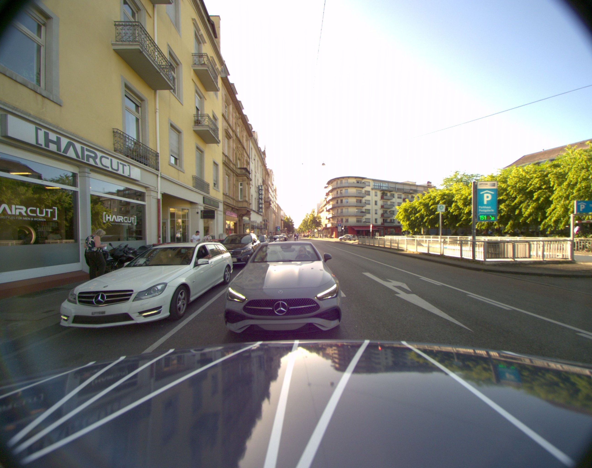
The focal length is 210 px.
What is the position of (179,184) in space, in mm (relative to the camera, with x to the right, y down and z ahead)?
(-6682, -2899, 11761)

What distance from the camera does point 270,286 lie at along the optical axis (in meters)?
3.23

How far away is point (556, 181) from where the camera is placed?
15221 mm

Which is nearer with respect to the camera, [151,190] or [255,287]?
[255,287]

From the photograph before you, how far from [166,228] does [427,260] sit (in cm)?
1628

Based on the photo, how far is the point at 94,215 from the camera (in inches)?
1279

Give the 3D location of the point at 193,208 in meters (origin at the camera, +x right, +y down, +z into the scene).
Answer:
(-7.12, -1.93, 14.28)

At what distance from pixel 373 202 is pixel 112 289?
67.2 meters

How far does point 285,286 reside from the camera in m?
3.16

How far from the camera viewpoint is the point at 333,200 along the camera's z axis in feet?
214

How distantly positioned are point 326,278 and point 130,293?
3.32 metres

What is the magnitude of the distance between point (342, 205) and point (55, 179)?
57.7 metres

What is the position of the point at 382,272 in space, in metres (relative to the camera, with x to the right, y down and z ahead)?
(3.57, 1.52, 8.73)

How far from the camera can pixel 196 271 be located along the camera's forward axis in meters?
4.75

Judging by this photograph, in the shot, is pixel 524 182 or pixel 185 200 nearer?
pixel 185 200

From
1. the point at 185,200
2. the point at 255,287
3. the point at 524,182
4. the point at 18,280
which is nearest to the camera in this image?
the point at 255,287

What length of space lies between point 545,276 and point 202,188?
59.4 feet

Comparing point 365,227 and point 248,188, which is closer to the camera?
point 248,188

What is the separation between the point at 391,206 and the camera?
6564 cm

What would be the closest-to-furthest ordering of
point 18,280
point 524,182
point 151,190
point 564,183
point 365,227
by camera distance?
1. point 18,280
2. point 151,190
3. point 564,183
4. point 524,182
5. point 365,227

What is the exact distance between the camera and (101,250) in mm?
6273

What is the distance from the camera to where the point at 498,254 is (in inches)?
375

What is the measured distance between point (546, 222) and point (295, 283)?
22.8m
